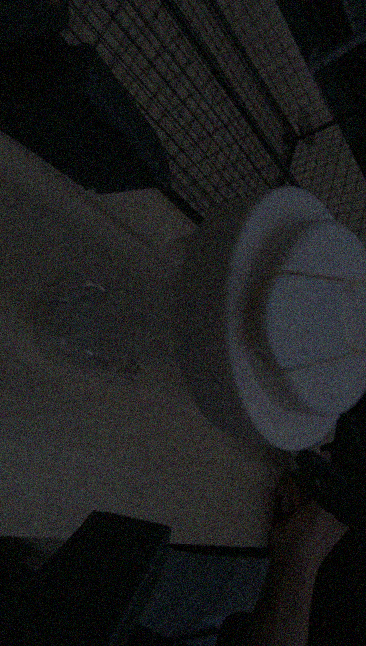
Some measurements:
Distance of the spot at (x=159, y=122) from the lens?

10.9 inches

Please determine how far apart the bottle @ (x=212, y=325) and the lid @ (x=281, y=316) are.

0.7 inches

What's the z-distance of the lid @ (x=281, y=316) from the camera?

3.2 inches

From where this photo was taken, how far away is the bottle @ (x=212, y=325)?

3.4 inches

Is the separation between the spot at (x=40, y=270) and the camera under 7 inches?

nope

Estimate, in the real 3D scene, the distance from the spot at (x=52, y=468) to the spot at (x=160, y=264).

6.6 inches

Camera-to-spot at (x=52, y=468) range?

8.5 inches

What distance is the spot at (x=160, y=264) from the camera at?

4.7 inches

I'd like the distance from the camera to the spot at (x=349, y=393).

4.1 inches

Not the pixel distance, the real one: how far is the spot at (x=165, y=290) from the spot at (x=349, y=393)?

2.7 inches

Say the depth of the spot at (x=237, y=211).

3.7 inches

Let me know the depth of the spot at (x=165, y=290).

4.3 inches

